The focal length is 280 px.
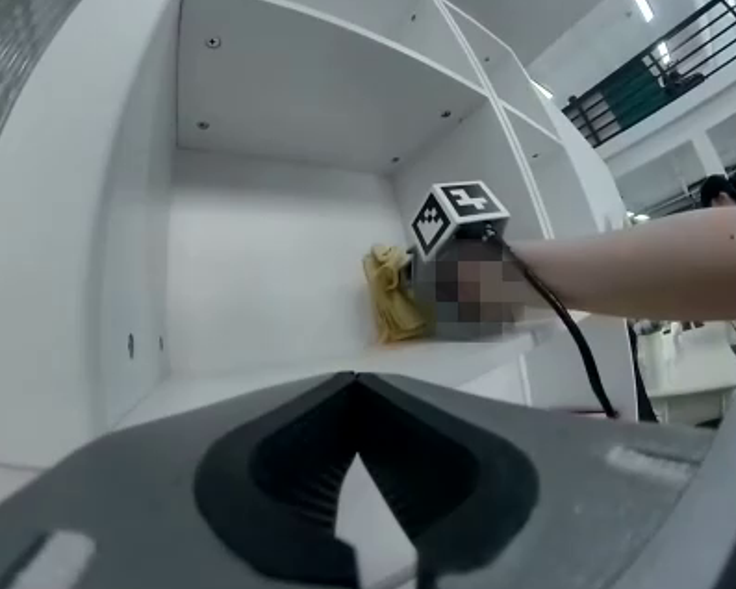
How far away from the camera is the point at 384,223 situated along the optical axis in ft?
1.594

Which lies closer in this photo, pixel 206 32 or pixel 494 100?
pixel 206 32

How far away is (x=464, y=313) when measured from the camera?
11.70 inches

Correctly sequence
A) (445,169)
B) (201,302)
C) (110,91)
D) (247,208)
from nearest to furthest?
(110,91)
(201,302)
(247,208)
(445,169)

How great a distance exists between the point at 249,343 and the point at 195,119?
29.3 cm

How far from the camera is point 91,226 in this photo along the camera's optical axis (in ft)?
0.251

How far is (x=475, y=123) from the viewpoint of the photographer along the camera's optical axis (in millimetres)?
343

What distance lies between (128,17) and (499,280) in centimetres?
35.3

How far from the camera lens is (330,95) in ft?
0.902

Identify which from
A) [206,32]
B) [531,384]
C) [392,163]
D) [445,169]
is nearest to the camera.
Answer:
[206,32]

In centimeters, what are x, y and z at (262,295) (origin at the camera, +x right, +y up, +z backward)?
(-13.9, -0.4, -35.9)

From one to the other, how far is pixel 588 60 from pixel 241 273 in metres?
5.326

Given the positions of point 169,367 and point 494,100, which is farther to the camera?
point 494,100

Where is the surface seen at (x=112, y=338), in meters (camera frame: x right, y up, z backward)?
(-0.114, -0.026, -0.101)

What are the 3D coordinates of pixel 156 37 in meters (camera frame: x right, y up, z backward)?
(-0.132, 0.151, -0.098)

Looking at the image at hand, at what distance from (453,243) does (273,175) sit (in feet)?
0.947

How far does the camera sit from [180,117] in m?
0.253

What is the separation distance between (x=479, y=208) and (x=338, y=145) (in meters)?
0.242

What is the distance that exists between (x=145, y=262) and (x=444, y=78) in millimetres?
373

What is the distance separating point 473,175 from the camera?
0.367 metres

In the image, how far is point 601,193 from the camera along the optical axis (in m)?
1.340

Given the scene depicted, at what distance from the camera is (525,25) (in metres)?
2.442

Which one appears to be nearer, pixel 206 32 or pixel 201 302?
pixel 206 32
